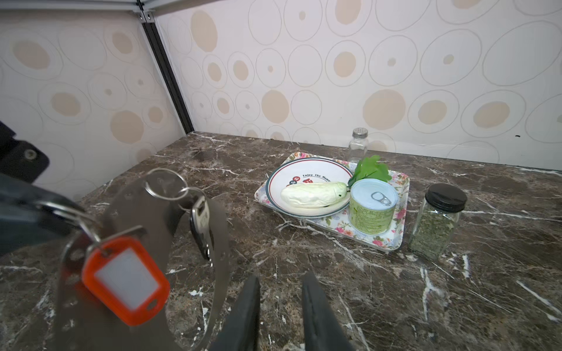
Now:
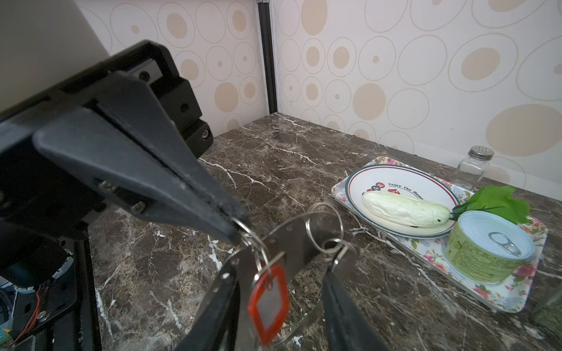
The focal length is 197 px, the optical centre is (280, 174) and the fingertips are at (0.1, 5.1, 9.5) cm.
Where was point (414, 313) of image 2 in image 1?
[334, 280]
